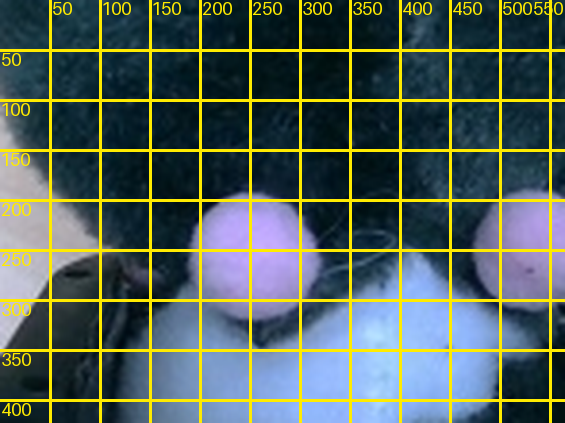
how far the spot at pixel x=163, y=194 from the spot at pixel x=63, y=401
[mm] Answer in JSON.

{"answer_mm": 21}

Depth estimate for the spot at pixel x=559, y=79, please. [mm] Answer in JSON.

{"answer_mm": 76}

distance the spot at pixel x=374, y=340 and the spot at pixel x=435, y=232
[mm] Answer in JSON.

{"answer_mm": 12}

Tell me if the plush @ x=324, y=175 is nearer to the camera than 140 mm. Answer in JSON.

{"answer": true}

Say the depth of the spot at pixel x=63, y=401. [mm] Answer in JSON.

{"answer_mm": 72}

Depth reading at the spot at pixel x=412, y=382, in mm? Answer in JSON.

{"answer_mm": 74}

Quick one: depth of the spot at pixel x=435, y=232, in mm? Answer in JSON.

{"answer_mm": 77}

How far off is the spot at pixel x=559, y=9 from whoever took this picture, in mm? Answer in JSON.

{"answer_mm": 76}

